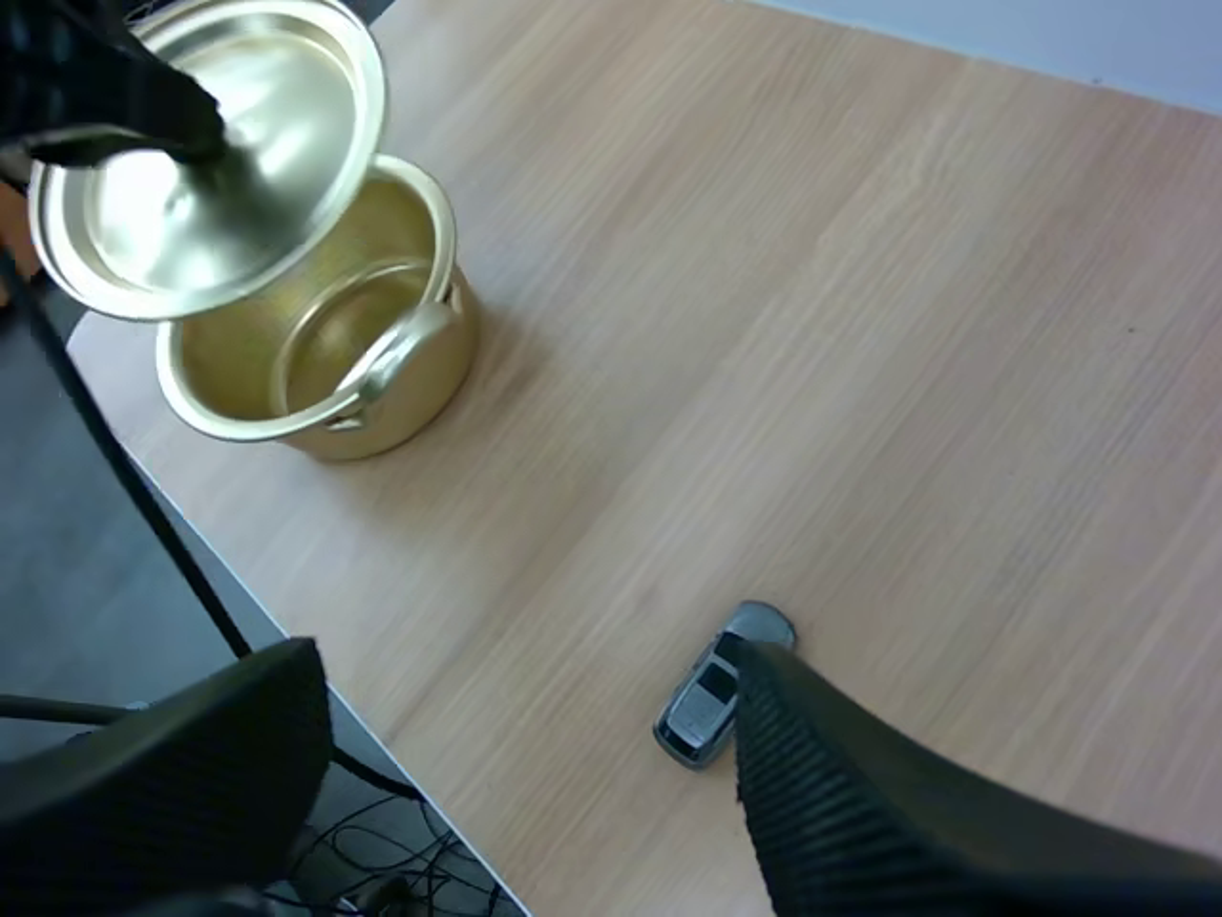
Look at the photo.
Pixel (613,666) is 0.0 centimetres above the work surface.
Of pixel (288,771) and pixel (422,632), pixel (288,771) is higher.
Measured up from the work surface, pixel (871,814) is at 22.1 centimetres.
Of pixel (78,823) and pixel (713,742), pixel (713,742) is lower.
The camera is 30.1 centimetres above the work surface.
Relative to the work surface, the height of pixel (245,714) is 22.2 centimetres.
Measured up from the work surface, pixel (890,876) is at 22.3 centimetres.
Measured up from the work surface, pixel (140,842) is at 23.6 centimetres.
